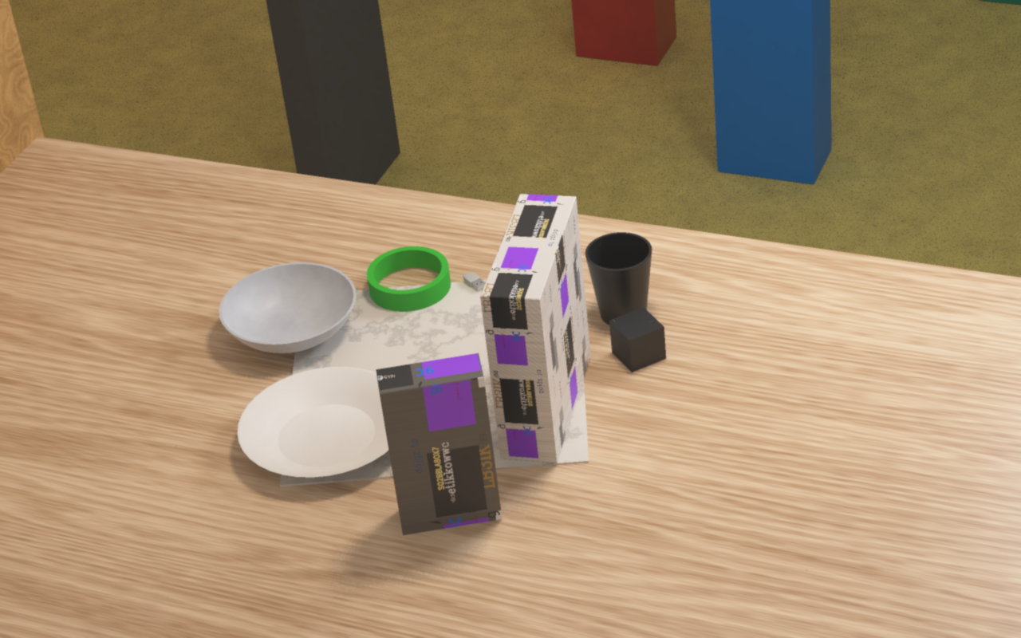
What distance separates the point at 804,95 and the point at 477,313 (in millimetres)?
1790

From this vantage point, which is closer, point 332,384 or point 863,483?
point 863,483

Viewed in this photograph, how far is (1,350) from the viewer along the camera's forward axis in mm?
2417

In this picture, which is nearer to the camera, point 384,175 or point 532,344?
point 532,344

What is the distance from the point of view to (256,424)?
2.240 metres

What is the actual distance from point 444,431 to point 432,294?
1.246 feet

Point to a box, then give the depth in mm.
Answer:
(536, 327), 2072 mm

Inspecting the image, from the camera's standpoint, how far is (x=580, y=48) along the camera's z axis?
4594 millimetres

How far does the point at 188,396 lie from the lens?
231.8 cm

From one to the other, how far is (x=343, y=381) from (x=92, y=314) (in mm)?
347

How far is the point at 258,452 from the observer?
220.2 centimetres

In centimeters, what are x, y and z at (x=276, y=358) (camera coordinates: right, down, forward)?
(-25.1, 4.2, 235.7)

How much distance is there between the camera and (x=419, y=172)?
4.309m

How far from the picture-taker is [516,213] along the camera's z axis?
2.171 m

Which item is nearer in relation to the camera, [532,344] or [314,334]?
[532,344]

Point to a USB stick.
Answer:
[474,281]

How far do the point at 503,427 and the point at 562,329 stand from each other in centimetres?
11.2

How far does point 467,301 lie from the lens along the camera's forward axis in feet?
7.890

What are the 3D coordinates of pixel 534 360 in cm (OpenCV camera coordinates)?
(2.2, 3.9, 209.7)
